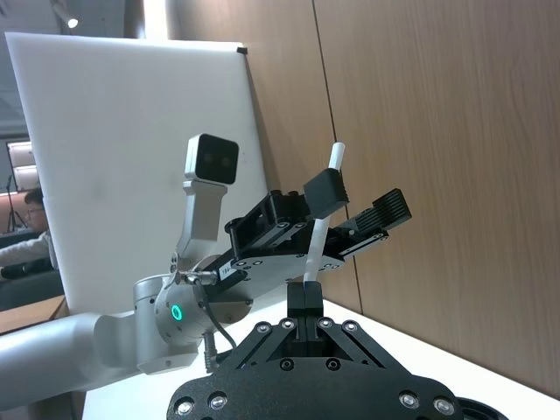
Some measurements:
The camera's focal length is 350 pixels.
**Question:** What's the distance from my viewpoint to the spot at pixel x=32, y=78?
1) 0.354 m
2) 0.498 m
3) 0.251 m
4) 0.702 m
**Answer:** 4)

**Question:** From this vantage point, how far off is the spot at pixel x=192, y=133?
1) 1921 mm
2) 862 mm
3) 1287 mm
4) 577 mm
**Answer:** 2)

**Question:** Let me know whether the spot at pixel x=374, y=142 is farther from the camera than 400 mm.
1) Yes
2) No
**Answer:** 1)

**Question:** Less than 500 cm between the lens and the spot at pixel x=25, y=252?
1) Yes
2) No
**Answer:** 1)

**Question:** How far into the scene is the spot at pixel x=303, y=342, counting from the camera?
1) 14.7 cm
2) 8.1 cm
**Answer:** 1)

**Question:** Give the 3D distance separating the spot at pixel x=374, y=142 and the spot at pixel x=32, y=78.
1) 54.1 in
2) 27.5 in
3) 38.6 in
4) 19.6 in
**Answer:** 2)

